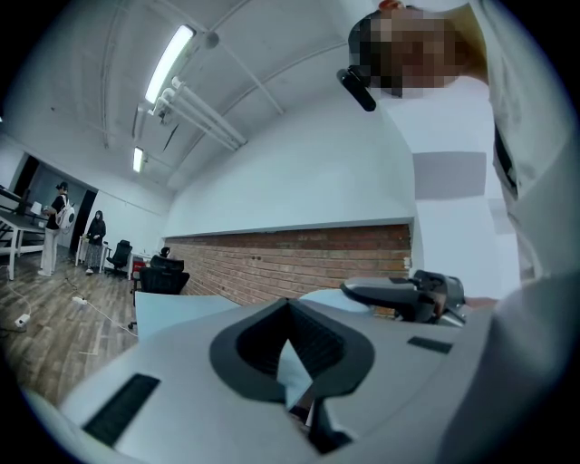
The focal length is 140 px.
**From where this photo was taken, how far away is pixel (171,315)?**
0.57 meters

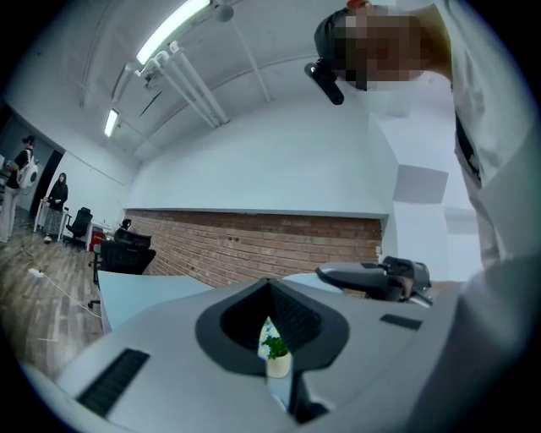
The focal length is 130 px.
**From where this photo was taken, how far away is pixel (293,259)?**
0.83 meters

